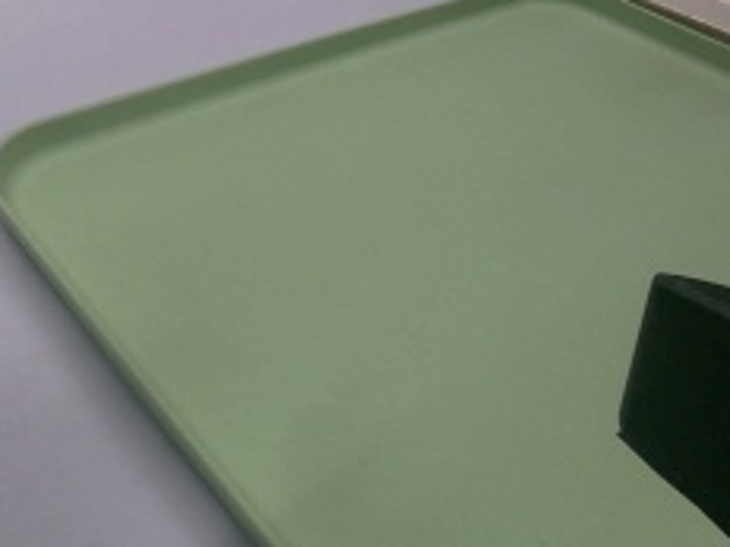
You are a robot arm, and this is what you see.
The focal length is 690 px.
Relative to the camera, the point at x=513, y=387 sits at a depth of 21.4 centimeters.
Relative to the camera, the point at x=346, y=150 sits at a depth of 28.5 centimeters.
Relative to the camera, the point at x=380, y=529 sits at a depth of 16.9 centimeters.
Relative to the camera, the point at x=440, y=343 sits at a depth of 22.0 centimeters.
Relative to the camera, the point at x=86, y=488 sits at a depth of 15.6 centimeters.
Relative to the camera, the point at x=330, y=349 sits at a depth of 20.8 centimeters.
